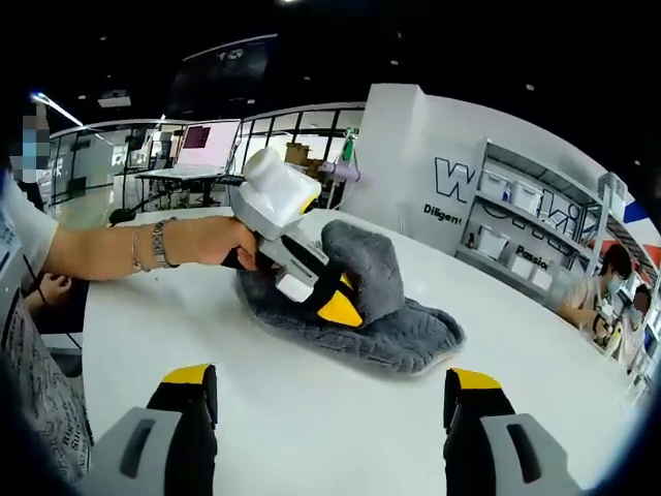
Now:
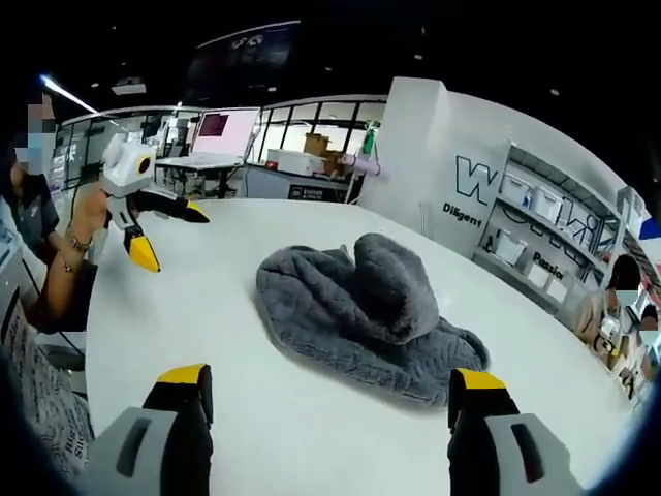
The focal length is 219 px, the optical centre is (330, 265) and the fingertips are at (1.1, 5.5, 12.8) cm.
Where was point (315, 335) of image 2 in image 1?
[292, 315]
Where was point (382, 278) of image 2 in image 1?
[347, 263]
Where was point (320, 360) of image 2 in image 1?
[295, 335]
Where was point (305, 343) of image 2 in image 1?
[284, 323]
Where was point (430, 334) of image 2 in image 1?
[398, 311]
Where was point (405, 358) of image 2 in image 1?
[372, 328]
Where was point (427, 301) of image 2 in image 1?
[392, 281]
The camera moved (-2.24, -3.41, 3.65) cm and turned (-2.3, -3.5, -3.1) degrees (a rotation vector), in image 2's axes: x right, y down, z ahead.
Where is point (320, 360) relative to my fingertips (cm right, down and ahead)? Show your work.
Same point in image 1: (295, 335)
Lens distortion: too large to triangulate
Estimated depth: about 21.2 cm
Right of the camera: about -1.1 cm
Down from the camera: about 9.9 cm
From the fingertips = (right, down, depth) - fingertips = (-1.1, 9.9, 21.2) - (1.1, 5.5, 12.8) = (-2.2, 4.4, 8.4) cm
Is that point where the fingertips would close? no
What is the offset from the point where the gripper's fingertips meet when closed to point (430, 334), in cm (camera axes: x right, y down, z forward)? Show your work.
Same point in image 1: (398, 311)
Lens distortion: too large to triangulate
Estimated depth: about 28.8 cm
Right of the camera: about 14.7 cm
Down from the camera: about 10.2 cm
From the fingertips = (right, down, depth) - fingertips = (14.7, 10.2, 28.8) - (1.1, 5.5, 12.8) = (13.6, 4.7, 16.0) cm
Is that point where the fingertips would close? no
